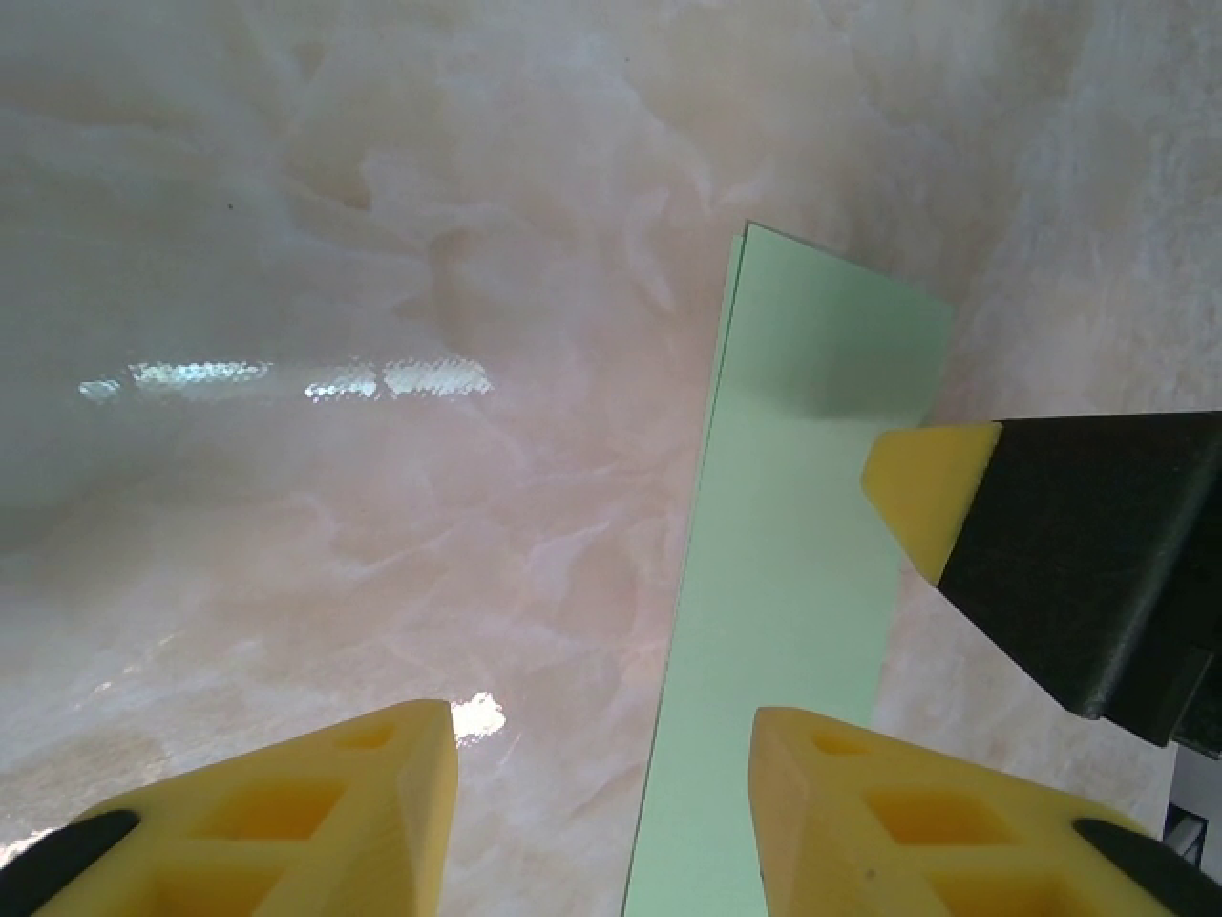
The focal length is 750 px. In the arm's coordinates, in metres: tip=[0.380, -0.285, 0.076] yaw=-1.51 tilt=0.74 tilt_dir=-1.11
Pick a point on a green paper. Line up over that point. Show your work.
Green paper: pixel (829, 358)
Where the gripper would land: (397, 601)
Gap right in the image ≈ 0.124 m
Gap up in the image ≈ 0.042 m
Image right, in the arm's axes = (cos(yaw), sin(yaw)) = (cos(-1.51), sin(-1.51)) = (0.061, -0.998)
Image up, in the arm's axes = (-sin(yaw), cos(yaw)) = (0.998, 0.061)
Move = gap right × image right + gap up × image up = 0.124 × (0.061, -0.998) + 0.042 × (0.998, 0.061) = (0.049, -0.121) m
Target = tip + move = (0.380, -0.285) + (0.049, -0.121) = (0.429, -0.406) m
Length of the move = √(0.049² + (-0.121)²) = 0.131 m
Lined up already (within 0.02 m)? 0.131 ≥ 0.02, so no
